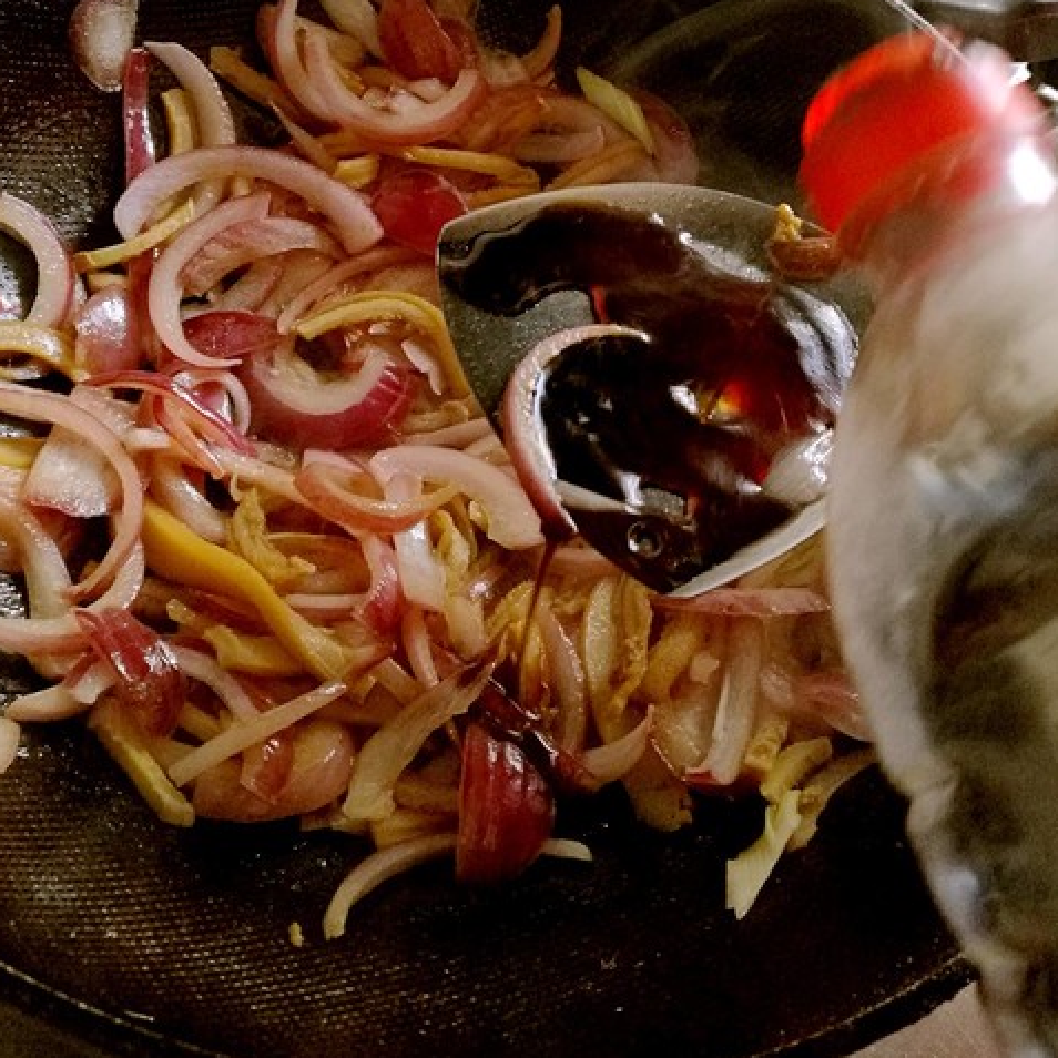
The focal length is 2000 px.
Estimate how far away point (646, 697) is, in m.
0.534
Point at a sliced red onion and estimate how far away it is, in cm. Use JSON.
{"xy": [249, 167], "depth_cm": 60.6}
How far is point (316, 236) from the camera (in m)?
0.610
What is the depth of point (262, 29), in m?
0.626
